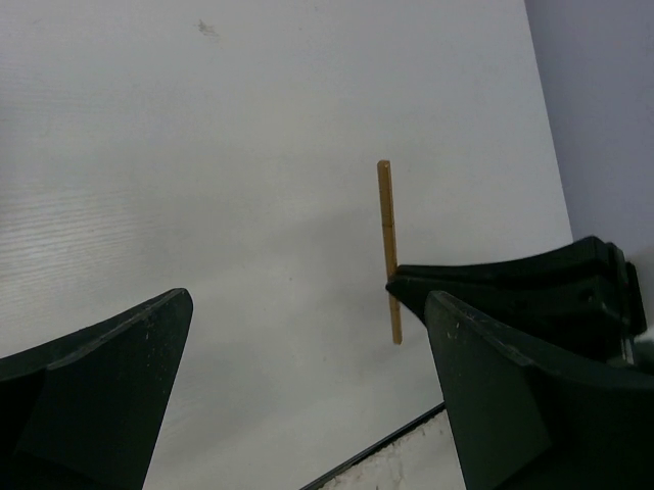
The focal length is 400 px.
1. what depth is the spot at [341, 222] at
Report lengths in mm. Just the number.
427
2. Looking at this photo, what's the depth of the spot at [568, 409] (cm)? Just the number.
6.4
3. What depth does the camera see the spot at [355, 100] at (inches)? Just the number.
17.9
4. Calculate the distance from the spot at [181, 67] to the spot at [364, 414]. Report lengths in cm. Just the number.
37.9
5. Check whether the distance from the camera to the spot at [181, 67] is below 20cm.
Nope.
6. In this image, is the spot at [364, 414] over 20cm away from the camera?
Yep.
